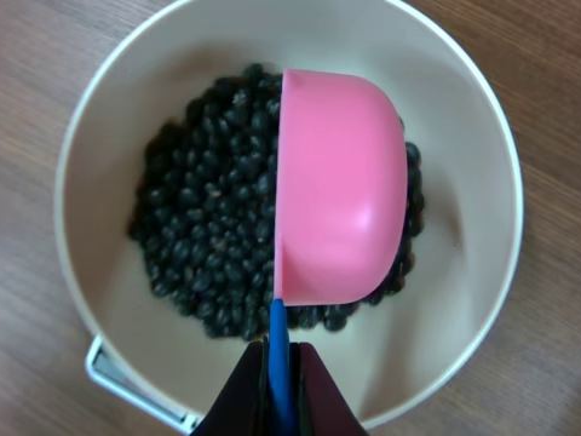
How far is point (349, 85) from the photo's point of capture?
0.388 feet

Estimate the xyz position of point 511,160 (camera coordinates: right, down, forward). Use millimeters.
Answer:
(74, -19, 132)

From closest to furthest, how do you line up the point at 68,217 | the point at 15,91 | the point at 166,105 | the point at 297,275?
the point at 297,275, the point at 68,217, the point at 166,105, the point at 15,91

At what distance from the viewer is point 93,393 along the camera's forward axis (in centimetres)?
26.2

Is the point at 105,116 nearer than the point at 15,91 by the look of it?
Yes

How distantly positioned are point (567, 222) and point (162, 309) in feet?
0.76

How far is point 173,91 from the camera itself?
17.7 cm

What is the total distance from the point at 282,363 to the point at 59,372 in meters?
0.25

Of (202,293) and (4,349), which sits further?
(4,349)

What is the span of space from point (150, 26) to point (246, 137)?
6.4cm

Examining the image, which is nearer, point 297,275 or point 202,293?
point 297,275

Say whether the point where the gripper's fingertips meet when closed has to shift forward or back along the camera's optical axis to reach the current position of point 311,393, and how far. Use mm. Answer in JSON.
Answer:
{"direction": "back", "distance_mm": 28}

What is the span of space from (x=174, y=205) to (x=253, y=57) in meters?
0.08

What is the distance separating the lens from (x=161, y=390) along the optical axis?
14.9cm

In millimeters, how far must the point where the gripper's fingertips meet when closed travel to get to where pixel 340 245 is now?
33

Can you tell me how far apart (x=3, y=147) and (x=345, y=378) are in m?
0.26

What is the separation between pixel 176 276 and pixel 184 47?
0.334ft

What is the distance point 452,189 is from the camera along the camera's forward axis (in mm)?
173

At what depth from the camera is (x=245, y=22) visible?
15.9 cm

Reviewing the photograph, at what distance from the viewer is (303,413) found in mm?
62

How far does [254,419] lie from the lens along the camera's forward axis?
2.35 inches

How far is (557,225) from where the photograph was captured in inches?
9.12

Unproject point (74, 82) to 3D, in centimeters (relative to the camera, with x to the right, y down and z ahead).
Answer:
(-14.1, -8.8, 25.1)

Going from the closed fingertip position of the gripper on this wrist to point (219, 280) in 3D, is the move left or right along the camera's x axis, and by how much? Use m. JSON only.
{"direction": "left", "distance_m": 0.032}

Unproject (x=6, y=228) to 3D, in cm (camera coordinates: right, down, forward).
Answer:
(-19.3, 0.7, 26.1)

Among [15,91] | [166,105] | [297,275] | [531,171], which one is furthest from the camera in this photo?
[15,91]

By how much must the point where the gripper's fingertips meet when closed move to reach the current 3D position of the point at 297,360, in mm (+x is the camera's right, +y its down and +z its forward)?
(3, -5, -14)
